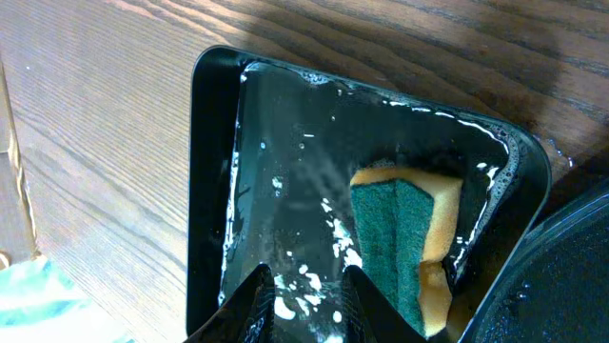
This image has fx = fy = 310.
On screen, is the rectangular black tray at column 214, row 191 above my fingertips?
Yes.
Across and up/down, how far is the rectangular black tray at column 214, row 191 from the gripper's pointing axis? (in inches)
Left by 2.9 inches, down by 1.9 inches.
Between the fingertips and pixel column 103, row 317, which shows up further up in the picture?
The fingertips.
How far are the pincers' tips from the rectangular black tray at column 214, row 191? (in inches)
6.6 inches.
